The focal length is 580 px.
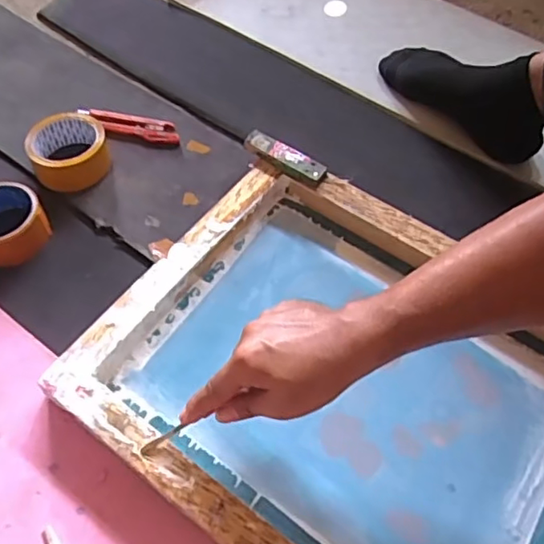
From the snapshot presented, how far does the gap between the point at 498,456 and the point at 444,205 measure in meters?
0.297

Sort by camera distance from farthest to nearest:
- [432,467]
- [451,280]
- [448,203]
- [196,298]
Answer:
1. [448,203]
2. [196,298]
3. [432,467]
4. [451,280]

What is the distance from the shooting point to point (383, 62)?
787 millimetres

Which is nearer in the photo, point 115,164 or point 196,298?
point 196,298

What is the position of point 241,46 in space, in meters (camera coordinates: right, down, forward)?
(-0.046, -0.339, 0.828)

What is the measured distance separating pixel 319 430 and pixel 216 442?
9.7 centimetres

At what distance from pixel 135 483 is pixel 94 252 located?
25.6cm

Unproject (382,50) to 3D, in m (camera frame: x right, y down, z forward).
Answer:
(0.163, -0.330, 0.819)

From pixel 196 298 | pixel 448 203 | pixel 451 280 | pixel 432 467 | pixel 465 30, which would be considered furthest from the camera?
pixel 465 30

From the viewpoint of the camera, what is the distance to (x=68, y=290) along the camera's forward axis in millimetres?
651

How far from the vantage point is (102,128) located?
2.338ft

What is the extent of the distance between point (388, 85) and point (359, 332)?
453mm

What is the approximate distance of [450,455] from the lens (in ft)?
1.813

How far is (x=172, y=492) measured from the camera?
0.501 m

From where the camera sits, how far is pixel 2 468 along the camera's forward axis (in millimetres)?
545

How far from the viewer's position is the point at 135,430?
52.5 centimetres

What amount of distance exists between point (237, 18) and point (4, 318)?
1.787 feet

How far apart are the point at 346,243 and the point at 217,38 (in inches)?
15.80

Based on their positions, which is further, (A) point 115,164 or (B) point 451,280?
(A) point 115,164

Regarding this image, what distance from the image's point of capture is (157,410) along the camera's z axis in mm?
568

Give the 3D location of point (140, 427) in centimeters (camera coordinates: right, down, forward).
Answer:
(-11.6, 13.3, 52.8)

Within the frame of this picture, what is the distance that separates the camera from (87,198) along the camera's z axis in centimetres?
69.2
